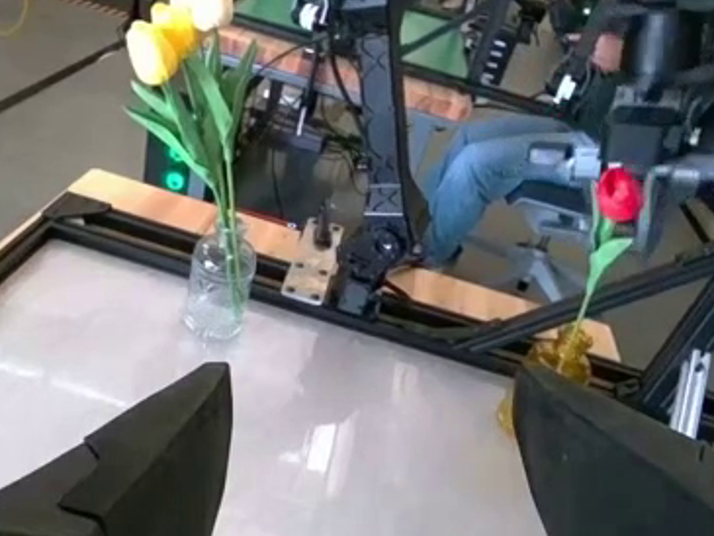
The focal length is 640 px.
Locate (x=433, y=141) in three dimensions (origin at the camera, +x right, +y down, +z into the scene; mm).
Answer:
(212, -353, 1809)

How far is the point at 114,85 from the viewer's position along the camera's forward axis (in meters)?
3.43

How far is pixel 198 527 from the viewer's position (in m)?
0.09

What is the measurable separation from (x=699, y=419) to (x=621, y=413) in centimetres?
69.7

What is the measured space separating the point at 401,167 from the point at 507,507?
344 mm

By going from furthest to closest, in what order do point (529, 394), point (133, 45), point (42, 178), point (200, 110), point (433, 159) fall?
point (42, 178), point (433, 159), point (200, 110), point (133, 45), point (529, 394)

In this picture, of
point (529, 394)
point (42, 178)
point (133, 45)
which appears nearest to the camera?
point (529, 394)

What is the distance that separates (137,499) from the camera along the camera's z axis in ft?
0.21

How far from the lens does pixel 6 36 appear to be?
362.1 centimetres

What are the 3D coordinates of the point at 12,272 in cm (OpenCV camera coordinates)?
(-37.4, 0.5, 66.7)

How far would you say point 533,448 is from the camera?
0.323ft

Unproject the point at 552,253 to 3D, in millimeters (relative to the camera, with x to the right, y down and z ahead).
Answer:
(924, -67, 3064)

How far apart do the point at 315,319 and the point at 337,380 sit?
0.317ft

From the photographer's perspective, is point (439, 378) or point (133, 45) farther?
point (439, 378)

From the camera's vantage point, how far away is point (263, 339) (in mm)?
690

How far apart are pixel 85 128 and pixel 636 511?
3.23 metres

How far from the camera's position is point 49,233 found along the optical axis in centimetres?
72.8

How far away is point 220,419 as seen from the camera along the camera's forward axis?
93 millimetres

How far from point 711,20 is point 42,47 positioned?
3875mm

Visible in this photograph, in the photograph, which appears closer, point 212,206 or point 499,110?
point 212,206

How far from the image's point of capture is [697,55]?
52.6 cm

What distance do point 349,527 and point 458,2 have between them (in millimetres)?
1791

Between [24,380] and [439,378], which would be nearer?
[24,380]
